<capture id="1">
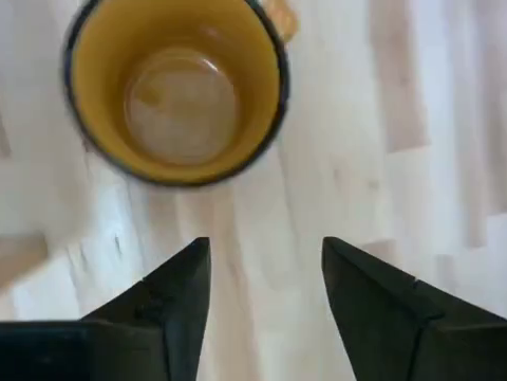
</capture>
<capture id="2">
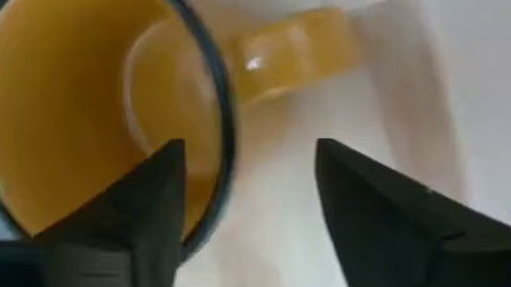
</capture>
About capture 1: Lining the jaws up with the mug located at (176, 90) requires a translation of 0.06 m to the left and 0.04 m up.
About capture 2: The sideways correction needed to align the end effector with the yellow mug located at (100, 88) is 0.07 m to the left.
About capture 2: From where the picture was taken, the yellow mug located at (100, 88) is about 0.21 m away.
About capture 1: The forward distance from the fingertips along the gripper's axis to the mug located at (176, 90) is 0.18 m.
